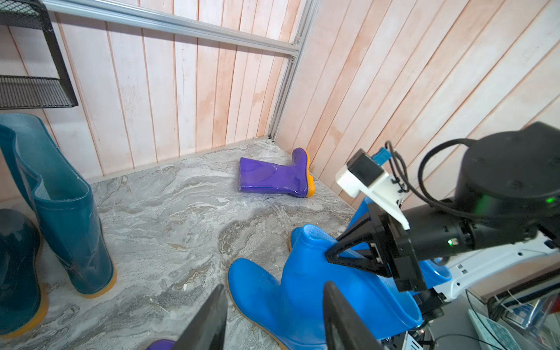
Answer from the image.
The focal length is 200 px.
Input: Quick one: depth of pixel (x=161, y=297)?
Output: 15.3 inches.
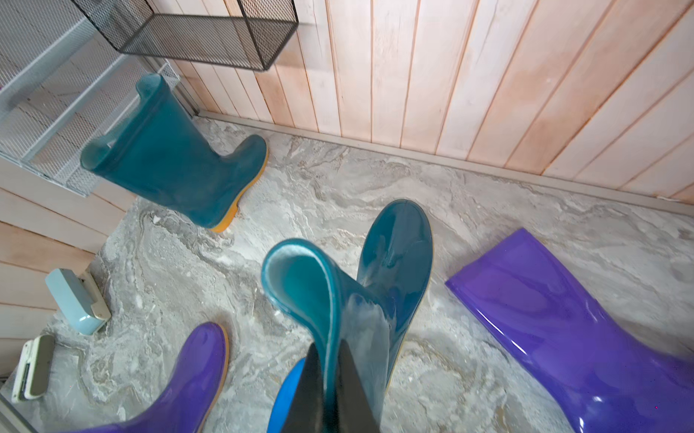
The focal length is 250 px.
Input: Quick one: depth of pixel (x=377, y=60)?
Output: 17.1 inches.
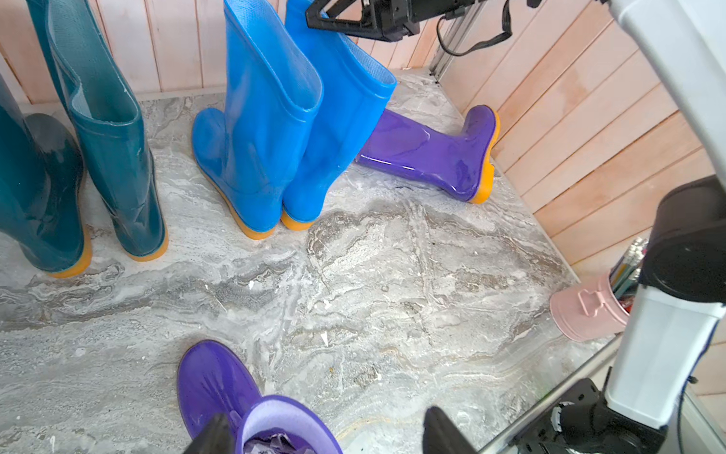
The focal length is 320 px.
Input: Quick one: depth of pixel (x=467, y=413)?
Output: 19.4 inches.
